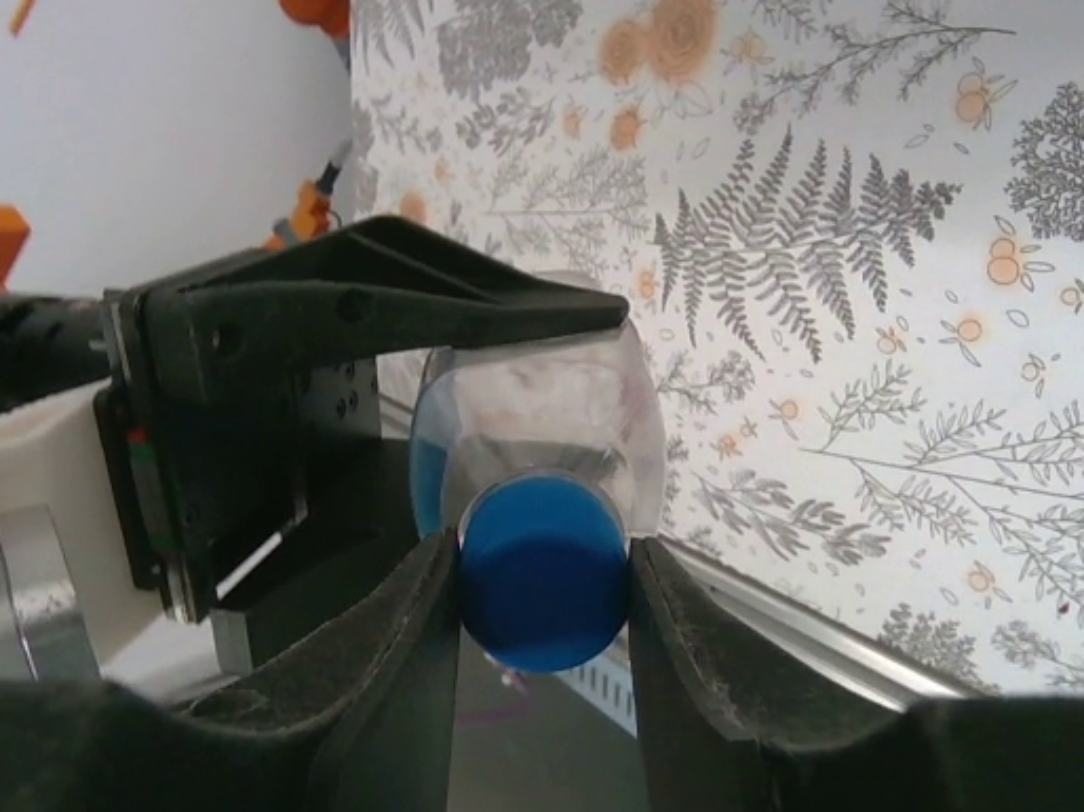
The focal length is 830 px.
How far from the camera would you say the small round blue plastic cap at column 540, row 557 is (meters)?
Approximately 0.136 meters.
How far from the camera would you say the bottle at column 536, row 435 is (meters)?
Approximately 0.177 meters.
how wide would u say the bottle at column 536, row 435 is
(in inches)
2.3 inches
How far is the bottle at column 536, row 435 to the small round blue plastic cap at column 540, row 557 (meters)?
Roughly 0.046 meters in a straight line.
